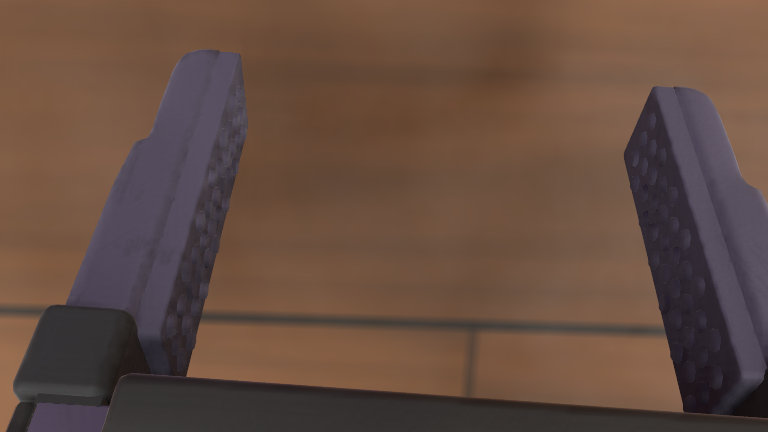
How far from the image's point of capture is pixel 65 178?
0.159m

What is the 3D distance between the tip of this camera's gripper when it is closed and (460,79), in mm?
31

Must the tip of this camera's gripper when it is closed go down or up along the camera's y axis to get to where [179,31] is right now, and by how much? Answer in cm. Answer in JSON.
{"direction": "up", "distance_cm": 1.9}

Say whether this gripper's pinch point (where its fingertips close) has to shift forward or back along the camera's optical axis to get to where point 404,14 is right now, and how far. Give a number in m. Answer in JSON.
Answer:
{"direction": "forward", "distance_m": 0.025}

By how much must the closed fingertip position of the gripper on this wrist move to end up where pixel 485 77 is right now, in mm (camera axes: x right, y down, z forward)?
(12, -10, 29)

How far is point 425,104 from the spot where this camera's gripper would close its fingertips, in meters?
0.030

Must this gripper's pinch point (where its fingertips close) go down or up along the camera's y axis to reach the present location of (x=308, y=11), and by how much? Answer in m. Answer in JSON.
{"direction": "up", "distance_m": 0.023}

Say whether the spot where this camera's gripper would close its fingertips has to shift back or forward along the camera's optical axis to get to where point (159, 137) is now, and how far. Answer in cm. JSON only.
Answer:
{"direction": "back", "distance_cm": 2.2}

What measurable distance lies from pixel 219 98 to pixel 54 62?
0.061 meters

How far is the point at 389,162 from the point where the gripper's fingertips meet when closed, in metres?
0.034

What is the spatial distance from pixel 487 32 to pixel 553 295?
0.062 metres

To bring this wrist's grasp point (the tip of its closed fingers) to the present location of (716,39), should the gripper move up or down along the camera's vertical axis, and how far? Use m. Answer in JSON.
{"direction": "up", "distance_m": 0.018}

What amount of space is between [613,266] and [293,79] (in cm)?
8.4

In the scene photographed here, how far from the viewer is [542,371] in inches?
6.84

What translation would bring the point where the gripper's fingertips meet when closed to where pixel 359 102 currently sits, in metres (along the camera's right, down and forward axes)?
(-0.016, -0.005, 0.029)

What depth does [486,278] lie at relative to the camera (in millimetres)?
168

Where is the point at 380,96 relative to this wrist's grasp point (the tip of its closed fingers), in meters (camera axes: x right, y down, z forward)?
(-0.011, -0.006, 0.029)

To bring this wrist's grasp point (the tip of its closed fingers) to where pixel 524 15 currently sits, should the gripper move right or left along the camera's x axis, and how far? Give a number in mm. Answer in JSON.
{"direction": "right", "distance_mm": 20}

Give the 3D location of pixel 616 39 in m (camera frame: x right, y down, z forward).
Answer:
(0.050, -0.038, 0.156)

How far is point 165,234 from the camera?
0.313ft
